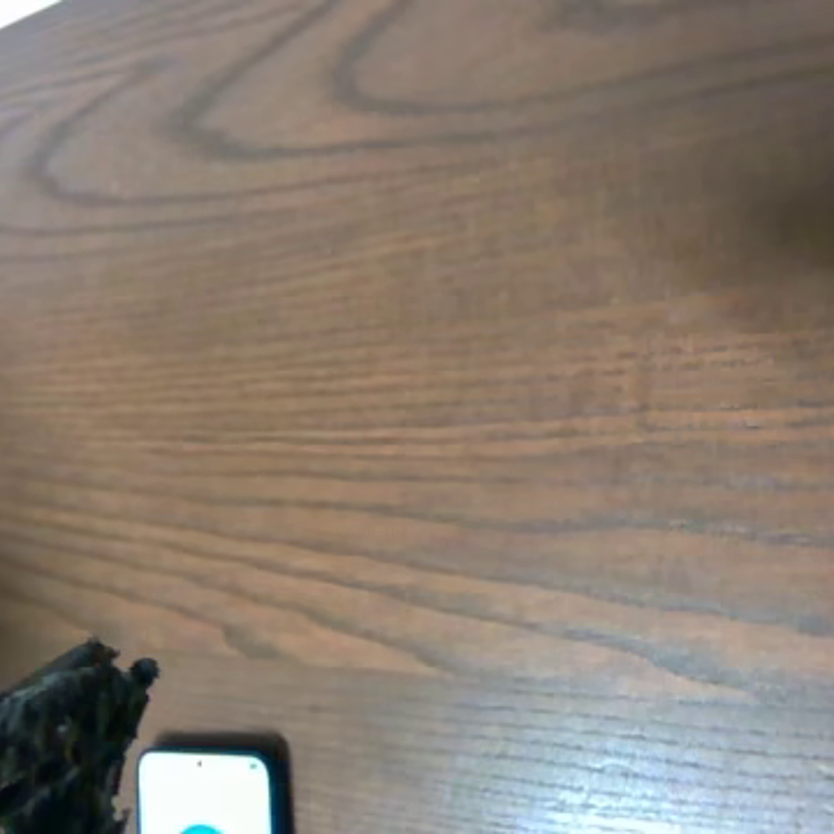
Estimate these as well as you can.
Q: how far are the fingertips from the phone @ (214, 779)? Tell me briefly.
25.3 cm from the fingertips.

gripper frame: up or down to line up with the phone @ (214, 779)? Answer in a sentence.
Shift down.

